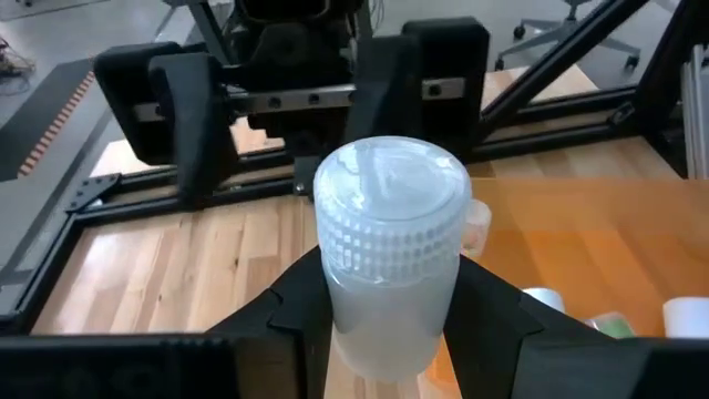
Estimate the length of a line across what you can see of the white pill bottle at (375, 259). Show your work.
Physical size ≈ 3.0 cm
Edges: (323, 264), (459, 252)
Size in pixels = √((459 − 323)² + (264 − 252)²) = 137 px
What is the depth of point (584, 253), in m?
0.340
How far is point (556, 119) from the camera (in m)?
0.448
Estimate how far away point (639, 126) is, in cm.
41.2
